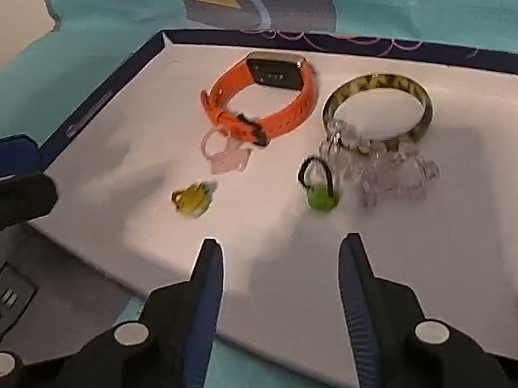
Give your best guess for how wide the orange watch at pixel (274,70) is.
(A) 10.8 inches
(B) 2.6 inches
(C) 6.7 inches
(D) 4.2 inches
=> B
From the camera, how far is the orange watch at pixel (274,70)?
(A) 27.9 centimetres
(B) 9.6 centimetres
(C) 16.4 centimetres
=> A
